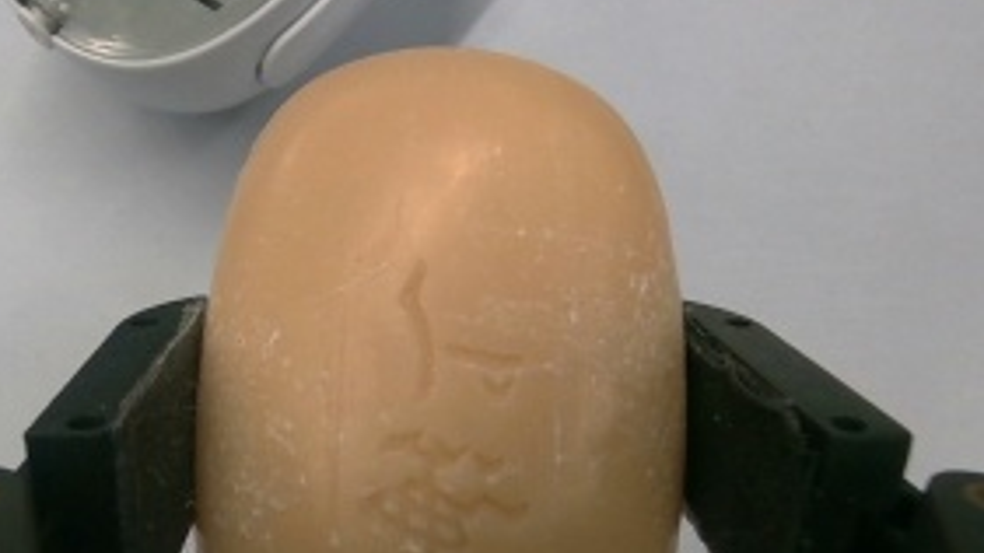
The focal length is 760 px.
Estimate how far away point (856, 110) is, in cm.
20.3
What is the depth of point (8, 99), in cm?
21.3
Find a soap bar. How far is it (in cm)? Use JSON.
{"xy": [439, 456], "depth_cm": 8.0}
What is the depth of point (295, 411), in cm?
8.3
